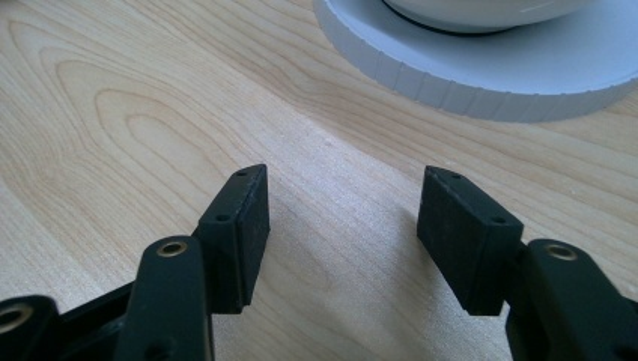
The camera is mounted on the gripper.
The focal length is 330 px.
The surface at 107,288 appears at a camera distance of 9.8 cm.
The distance between the lens and the surface at 435,241 is 8.5 cm.
Depth comparison of the surface at 422,330 and the surface at 402,136: the farther is the surface at 402,136.
The z-distance from the camera to the surface at 315,336 is 9.2 cm.
In this image, the depth of the surface at 379,266 is roughly 10.2 cm.
